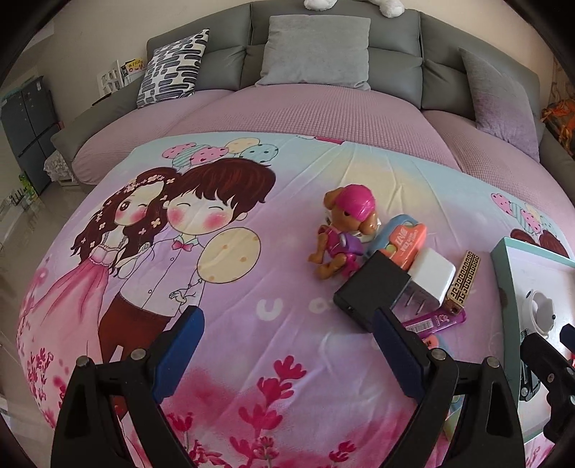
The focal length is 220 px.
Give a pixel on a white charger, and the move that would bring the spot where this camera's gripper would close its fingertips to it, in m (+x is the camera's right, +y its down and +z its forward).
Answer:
[431,277], offset (0.121, -0.010, 0.024)

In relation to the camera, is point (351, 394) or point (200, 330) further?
point (351, 394)

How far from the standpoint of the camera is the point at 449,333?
0.144 m

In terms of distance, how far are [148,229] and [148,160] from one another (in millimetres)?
197

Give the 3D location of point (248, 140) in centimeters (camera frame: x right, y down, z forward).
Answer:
(-6.4, -18.3, 34.1)

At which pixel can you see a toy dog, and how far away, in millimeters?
(344,230), 174 millimeters

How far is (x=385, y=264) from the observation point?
156mm

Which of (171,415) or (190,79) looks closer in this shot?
(171,415)

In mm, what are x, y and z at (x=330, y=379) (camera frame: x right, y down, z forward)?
(31, 94, 136)

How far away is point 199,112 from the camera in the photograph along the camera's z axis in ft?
1.706

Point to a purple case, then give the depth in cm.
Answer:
(435, 320), 14.8 cm

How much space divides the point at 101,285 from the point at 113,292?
2.7cm

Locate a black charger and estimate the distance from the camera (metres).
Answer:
[370,288], 0.149 metres

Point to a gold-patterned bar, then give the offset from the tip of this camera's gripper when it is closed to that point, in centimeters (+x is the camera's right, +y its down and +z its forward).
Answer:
(463, 281), offset (16.2, -0.5, 2.2)

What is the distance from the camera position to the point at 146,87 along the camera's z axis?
69.2 centimetres

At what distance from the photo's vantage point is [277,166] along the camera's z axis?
28.3 centimetres

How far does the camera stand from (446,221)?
215 mm

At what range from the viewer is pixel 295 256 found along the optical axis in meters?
0.201

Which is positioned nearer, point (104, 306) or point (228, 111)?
point (104, 306)

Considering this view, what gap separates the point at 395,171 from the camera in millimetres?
271

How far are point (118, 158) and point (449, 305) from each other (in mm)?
880

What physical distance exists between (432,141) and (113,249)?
1.970ft
